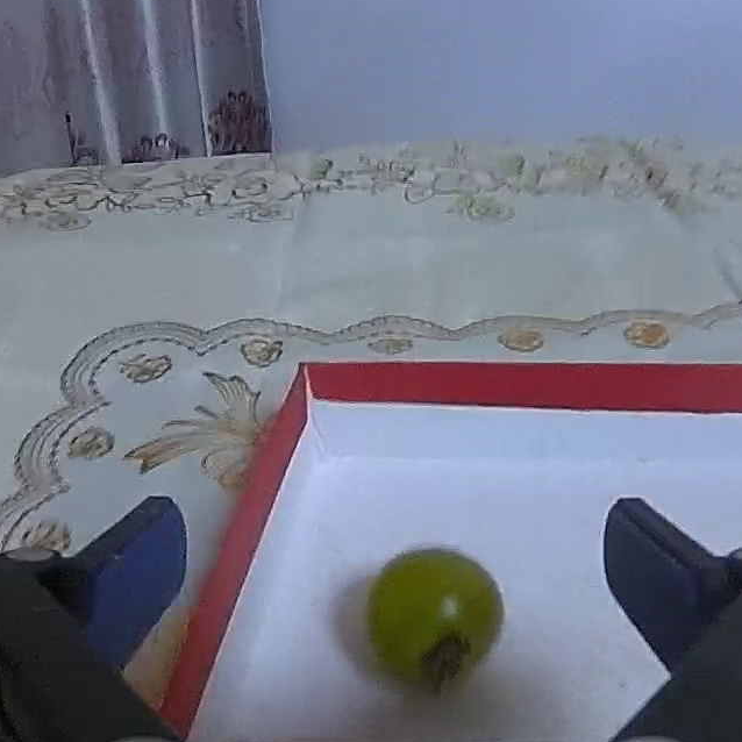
Question: Width of the green round fruit seen at (437,611) please. Report lengths in metres. Round it. Reply in plain English.
Answer: Looks like 0.03 metres.

Question: Report the depth value at the green round fruit seen at (437,611). Report lengths in metres. Round it. Reply in plain English.
Answer: Its depth is about 0.19 metres.

